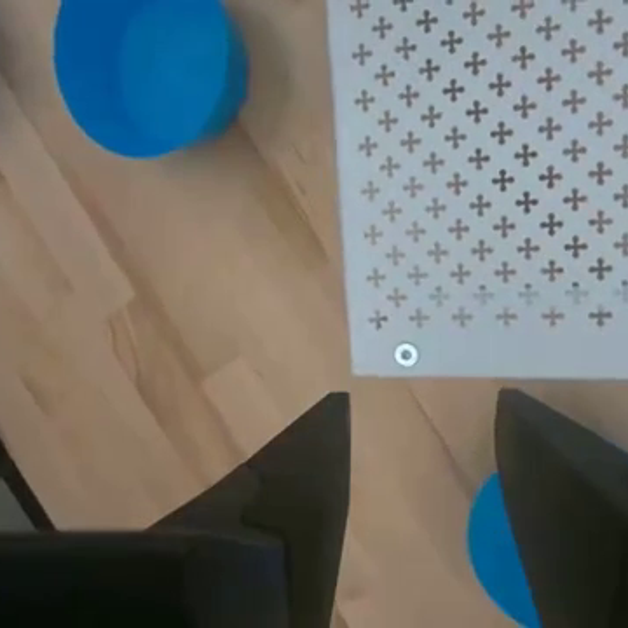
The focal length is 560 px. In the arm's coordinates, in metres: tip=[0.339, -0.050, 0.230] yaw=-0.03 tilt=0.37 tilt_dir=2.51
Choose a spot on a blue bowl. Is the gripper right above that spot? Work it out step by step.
Blue bowl: pixel (147, 53)
Where the gripper would land: (488, 328)
Error right in the image ≈ -0.238 m
Error up in the image ≈ 0.150 m
Image right, in the arm's axes = (cos(yaw), sin(yaw)) = (cos(-0.03), sin(-0.03)) = (1.000, -0.030)
Image up, in the arm's axes = (-sin(yaw), cos(yaw)) = (0.030, 1.000)
Move = error right × image right + error up × image up = -0.238 × (1.000, -0.030) + 0.150 × (0.030, 1.000) = (-0.233, 0.157) m
Target = tip + move = (0.339, -0.050) + (-0.233, 0.157) = (0.106, 0.107) m
Distance to move = √((-0.233)² + 0.157²) = 0.281 m
Lined up (within 0.02 m)? 0.281 ≥ 0.02, so no
